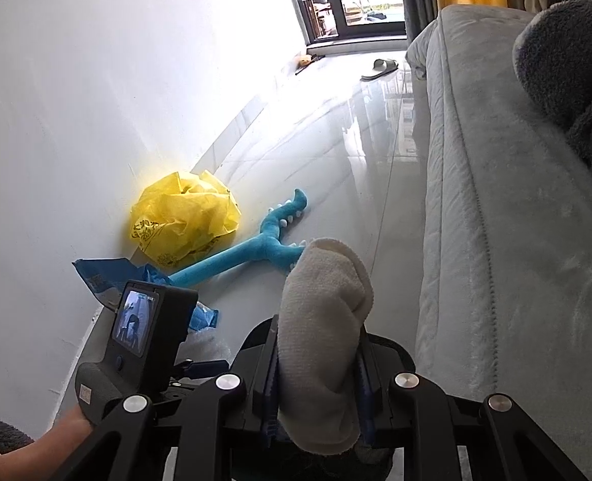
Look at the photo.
The bed @ (546, 305) and the pale sock @ (323, 346) are 16.4 cm apart.
The pale sock @ (323, 346) is at a depth of 8.9 cm.
From the lens, the bed @ (546, 305) is about 14.9 cm away.
The range from the camera to the surface at (354, 356) is 9.4 cm.
Looking at the surface at (253, 86) and the surface at (458, 315), the camera sits closer to the surface at (458, 315).
As far as I can tell, the surface at (424, 373) is 22.3 cm from the camera.
From the surface at (253, 86) to the surface at (363, 73) it is 58.4 cm.
